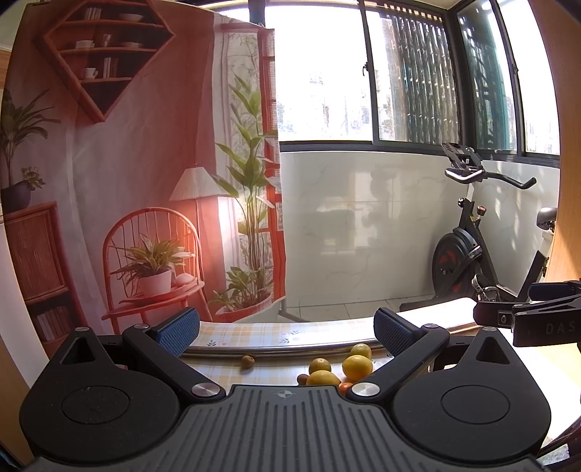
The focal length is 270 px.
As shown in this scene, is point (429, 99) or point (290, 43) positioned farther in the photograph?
point (429, 99)

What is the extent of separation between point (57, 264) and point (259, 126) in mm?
1035

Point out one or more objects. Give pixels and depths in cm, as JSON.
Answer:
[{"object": "printed fabric backdrop", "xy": [127, 163], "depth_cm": 79.6}, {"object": "black exercise bike", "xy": [468, 254], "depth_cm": 117.4}]

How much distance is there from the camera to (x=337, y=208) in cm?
159.7

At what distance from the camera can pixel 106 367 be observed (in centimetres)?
6.1

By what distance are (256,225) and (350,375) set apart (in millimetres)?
916

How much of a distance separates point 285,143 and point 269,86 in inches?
18.01

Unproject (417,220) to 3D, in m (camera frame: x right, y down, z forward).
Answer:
(0.854, -0.168, 1.622)

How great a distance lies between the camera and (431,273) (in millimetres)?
1711

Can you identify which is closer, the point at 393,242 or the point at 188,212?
the point at 188,212

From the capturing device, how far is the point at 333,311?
67.05 inches

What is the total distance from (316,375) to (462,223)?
1292 mm

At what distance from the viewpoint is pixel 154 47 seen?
73.3 cm

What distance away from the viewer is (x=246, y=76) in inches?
42.61

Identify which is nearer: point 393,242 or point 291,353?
point 291,353

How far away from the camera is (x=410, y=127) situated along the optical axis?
5.315ft

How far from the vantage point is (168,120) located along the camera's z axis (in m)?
0.870

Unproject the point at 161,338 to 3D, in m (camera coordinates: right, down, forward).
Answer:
(-0.049, 0.037, 0.095)
